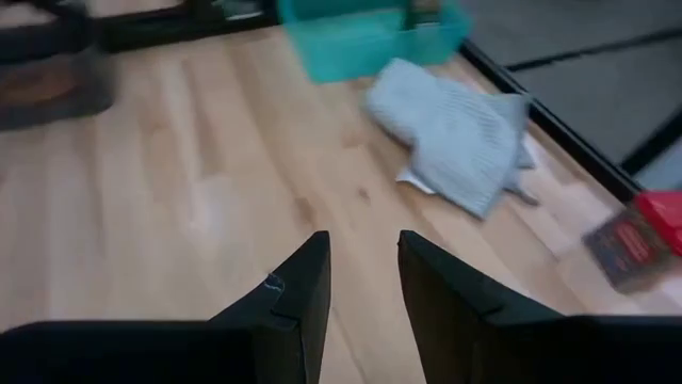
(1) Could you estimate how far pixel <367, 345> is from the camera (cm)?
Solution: Approximately 29.2 cm.
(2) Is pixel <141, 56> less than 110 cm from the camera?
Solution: Yes.
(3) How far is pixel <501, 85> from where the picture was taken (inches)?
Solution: Approximately 20.2 in.
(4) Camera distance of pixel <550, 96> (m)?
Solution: Approximately 1.972 m.
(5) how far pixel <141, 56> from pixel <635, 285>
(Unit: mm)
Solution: Approximately 675 mm.
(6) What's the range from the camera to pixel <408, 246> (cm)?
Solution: Approximately 9.3 cm.
